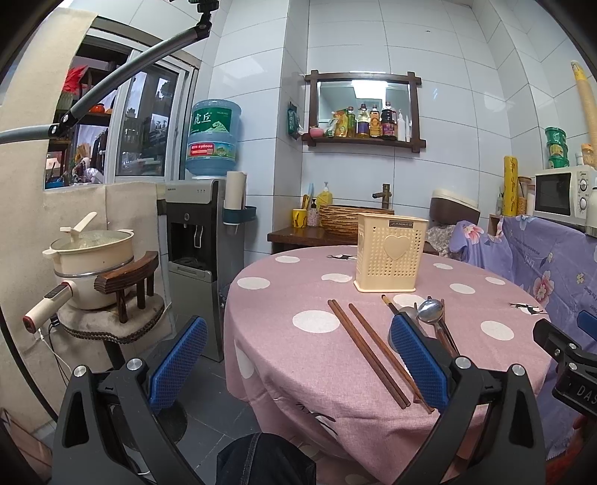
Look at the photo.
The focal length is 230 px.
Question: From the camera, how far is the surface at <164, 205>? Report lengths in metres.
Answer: around 0.992 meters

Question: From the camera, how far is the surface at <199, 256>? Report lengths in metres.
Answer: around 1.015 meters

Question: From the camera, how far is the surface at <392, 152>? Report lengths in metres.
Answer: around 1.229 meters

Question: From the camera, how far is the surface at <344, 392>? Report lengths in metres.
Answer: around 0.193 meters

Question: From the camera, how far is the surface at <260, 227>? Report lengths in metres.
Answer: around 1.167 meters

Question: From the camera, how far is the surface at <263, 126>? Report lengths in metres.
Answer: around 1.046 meters

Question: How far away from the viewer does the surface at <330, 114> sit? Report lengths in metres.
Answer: around 1.305 meters

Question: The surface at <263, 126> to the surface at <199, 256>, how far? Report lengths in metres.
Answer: around 0.724 meters

